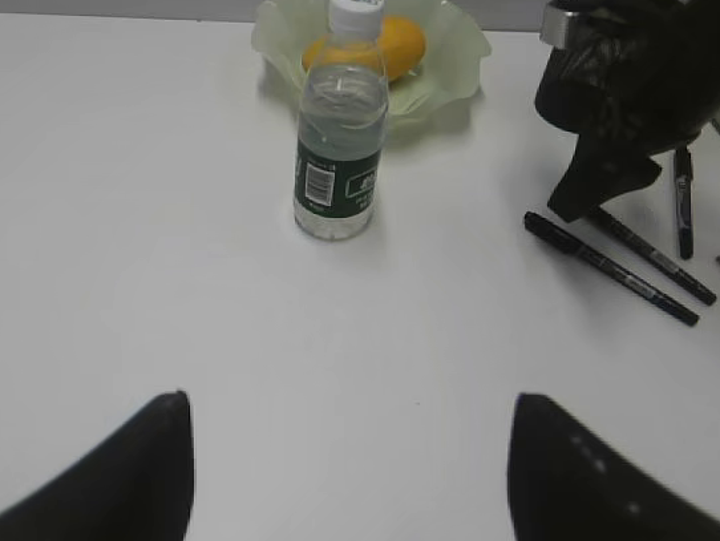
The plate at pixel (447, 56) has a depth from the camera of 618 millimetres.
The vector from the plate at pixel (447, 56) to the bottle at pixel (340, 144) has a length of 253 millimetres.
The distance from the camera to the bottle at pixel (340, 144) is 415 millimetres.
